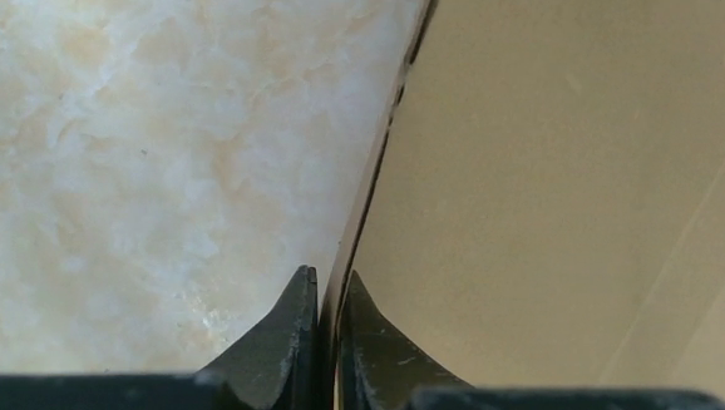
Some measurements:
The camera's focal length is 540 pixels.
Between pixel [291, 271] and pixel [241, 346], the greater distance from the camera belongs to pixel [291, 271].
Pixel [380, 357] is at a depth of 86 mm.
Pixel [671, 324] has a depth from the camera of 286 mm.
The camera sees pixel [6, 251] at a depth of 322 mm.
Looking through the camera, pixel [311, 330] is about 100 mm away.
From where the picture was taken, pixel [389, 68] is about 318 mm away.
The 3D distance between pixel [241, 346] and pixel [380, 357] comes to 24 mm.
